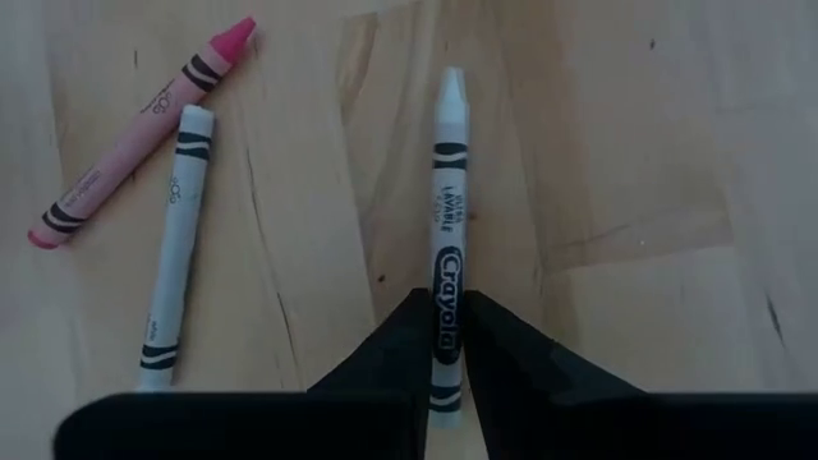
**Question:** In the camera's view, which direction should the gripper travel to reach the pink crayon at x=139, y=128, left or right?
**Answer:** left

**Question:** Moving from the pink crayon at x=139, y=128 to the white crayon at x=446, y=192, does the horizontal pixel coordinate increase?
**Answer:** yes

